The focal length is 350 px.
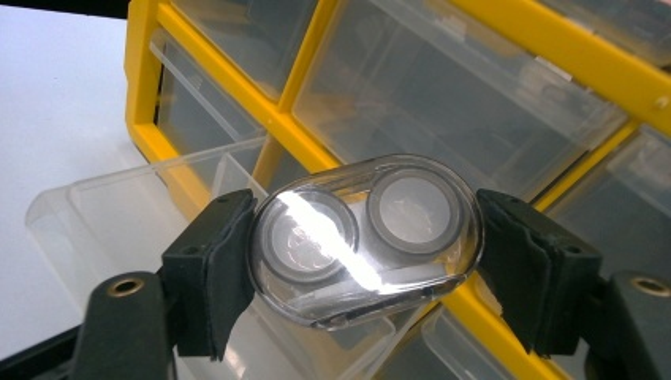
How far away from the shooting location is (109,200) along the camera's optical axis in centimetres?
13.4

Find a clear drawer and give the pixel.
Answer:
[143,206]

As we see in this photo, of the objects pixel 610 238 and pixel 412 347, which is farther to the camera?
pixel 412 347

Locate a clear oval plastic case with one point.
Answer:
(366, 236)

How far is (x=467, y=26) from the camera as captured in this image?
0.12m

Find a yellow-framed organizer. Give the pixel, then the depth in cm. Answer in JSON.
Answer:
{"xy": [238, 86], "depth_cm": 19.4}

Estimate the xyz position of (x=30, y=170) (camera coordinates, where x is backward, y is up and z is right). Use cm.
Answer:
(-23.0, 1.3, -20.5)

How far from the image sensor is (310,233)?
80 mm

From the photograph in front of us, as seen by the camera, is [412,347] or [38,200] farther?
[412,347]

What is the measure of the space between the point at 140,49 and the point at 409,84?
0.20m

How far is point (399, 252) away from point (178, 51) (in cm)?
21.1

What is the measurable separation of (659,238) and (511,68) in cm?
6.8

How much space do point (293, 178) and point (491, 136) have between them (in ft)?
0.34

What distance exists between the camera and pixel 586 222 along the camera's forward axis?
0.375 ft

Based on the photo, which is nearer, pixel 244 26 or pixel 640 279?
pixel 640 279

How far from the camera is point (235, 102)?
20.0 centimetres

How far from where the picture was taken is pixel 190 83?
21.4cm

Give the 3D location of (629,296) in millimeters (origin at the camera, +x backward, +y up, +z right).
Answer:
(-58, -18, 50)

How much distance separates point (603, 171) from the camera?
0.11 m

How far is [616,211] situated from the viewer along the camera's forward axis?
0.355ft
